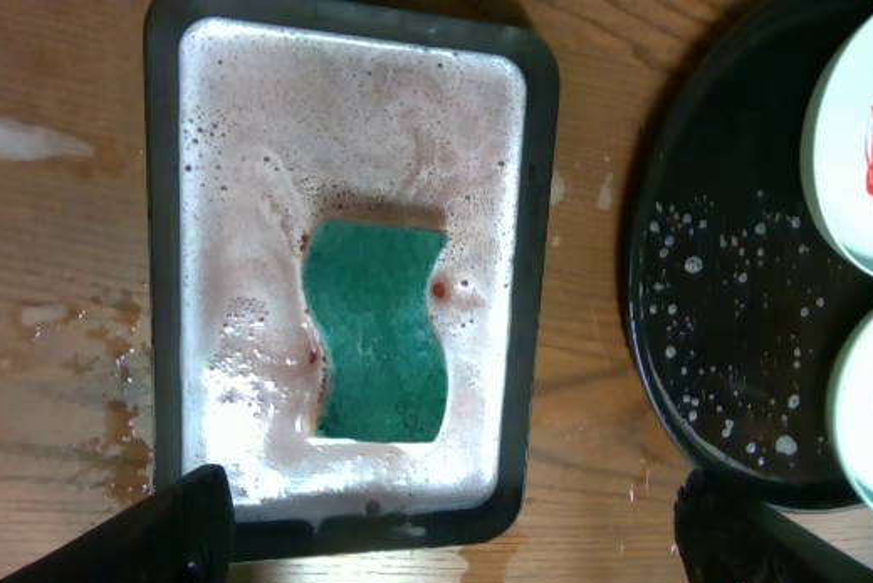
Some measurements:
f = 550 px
To approach the green sponge from its side facing away from the gripper, should you come in from the left or right, in the camera's view?
left
Were the green sponge moved across to the gripper's other side, would it appear right of the gripper in the image?
yes
